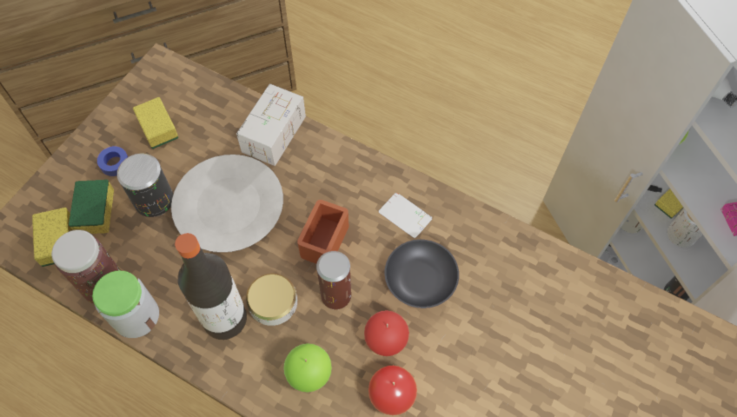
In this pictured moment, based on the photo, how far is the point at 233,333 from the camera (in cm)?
120.5

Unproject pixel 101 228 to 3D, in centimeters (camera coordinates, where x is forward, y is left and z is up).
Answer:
(129.2, 47.9, -3.5)

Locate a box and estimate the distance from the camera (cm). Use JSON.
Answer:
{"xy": [271, 124], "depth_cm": 134.7}

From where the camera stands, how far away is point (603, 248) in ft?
6.878

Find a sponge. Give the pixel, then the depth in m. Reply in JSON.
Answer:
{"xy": [156, 122], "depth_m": 1.384}

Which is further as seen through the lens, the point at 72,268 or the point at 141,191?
the point at 141,191

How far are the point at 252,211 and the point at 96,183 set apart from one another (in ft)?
0.944

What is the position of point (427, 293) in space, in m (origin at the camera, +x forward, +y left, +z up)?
(1.255, -0.102, -0.148)

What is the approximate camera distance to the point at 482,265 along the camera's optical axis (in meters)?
1.285

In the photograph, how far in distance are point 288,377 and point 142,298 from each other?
0.869ft

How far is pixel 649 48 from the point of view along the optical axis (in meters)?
1.574

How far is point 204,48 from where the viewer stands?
2.210 metres

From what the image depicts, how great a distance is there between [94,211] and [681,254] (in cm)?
139.7

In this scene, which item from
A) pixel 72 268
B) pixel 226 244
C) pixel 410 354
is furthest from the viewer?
pixel 226 244

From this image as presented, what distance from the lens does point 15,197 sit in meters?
1.346

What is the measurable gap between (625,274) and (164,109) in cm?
91.4

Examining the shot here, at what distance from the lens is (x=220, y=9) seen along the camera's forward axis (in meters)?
2.106

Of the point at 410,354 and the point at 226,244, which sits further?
the point at 226,244

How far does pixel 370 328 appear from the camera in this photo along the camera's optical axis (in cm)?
116.6
